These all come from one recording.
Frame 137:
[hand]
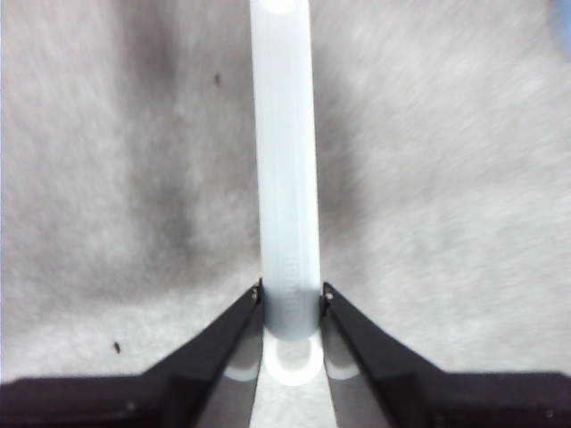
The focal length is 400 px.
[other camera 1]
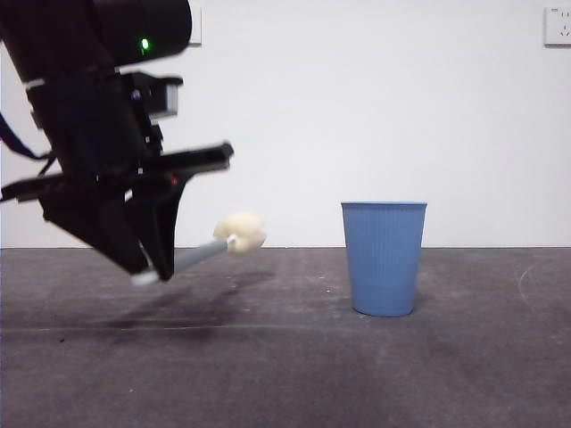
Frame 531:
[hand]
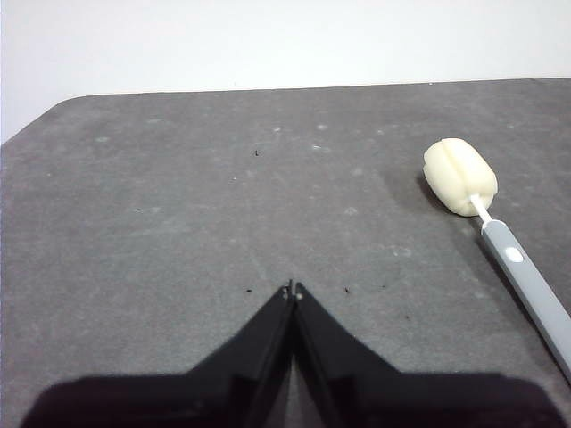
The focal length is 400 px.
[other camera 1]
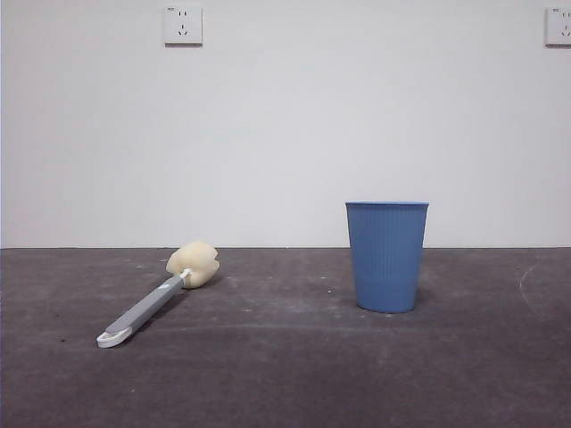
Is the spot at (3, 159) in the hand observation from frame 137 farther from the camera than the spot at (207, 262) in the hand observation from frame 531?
No.
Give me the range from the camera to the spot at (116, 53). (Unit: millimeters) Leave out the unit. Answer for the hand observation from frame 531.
669
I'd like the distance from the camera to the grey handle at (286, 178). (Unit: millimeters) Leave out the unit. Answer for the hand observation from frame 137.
114
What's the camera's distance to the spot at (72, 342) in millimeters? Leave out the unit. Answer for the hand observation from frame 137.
166
